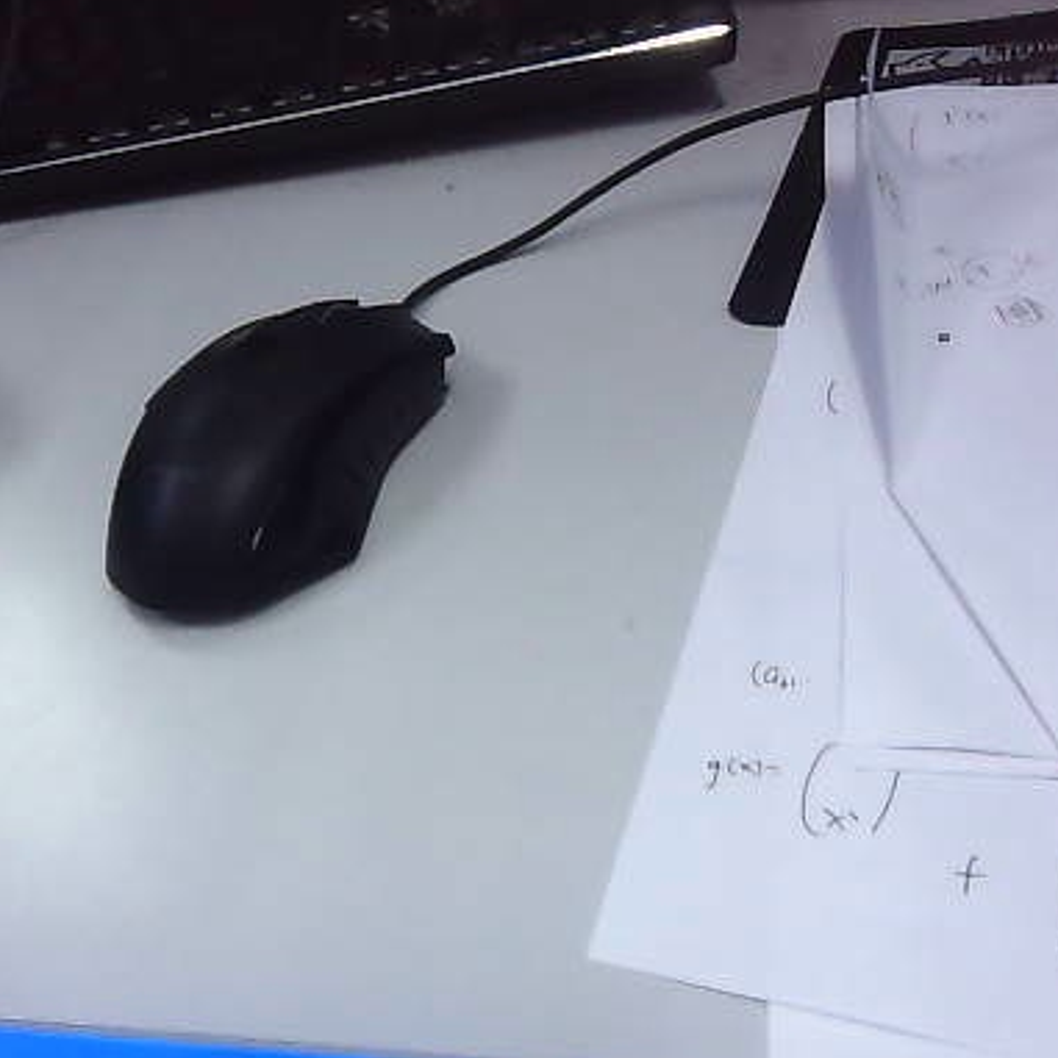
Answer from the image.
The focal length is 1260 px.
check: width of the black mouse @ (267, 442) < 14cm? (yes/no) Yes.
